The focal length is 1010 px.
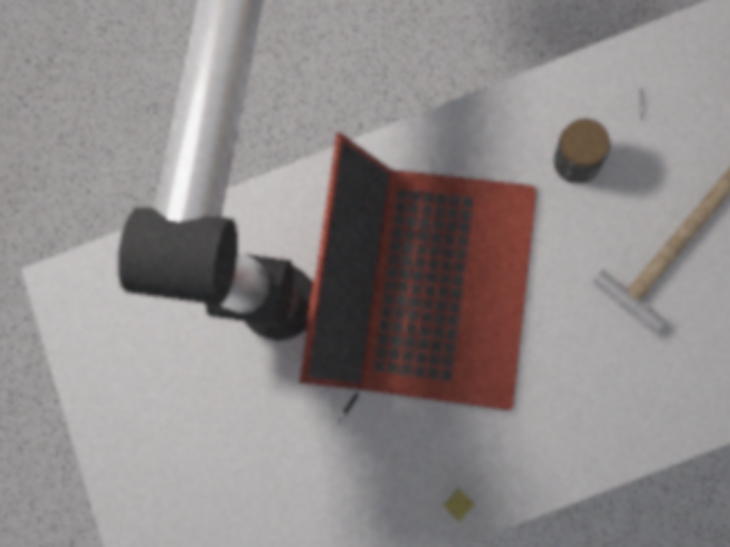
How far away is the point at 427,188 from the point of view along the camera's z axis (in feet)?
4.80

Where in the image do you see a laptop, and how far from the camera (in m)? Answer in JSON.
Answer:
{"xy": [418, 282], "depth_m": 1.448}

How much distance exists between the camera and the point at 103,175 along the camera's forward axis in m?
2.20

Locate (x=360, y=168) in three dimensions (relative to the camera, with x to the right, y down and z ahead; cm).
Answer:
(-0.6, -14.2, 136.0)

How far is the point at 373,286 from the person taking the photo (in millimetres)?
1447

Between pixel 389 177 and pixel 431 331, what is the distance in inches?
9.04

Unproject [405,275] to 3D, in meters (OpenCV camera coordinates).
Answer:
(0.057, 0.002, 1.450)

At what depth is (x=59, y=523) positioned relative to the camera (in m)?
2.12

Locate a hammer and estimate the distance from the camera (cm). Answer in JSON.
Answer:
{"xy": [677, 242], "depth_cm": 140.1}

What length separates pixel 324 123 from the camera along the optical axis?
2.16 m

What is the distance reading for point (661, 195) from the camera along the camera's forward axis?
4.712 ft

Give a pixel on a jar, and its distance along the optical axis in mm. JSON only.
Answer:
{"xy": [581, 150], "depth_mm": 1328}

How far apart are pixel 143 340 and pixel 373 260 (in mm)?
359

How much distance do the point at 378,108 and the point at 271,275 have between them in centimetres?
98.5

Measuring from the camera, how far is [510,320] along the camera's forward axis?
4.685ft

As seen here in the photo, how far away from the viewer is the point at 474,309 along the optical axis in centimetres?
143.5
